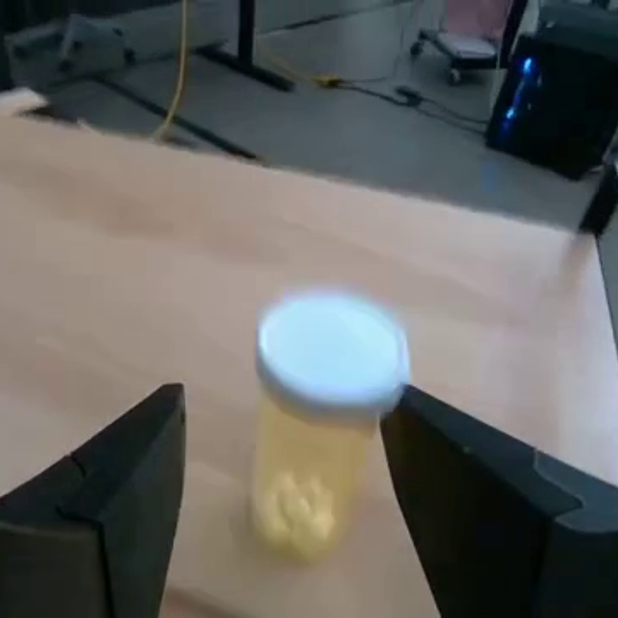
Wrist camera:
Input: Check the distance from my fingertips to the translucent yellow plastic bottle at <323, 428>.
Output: 1.5 centimetres
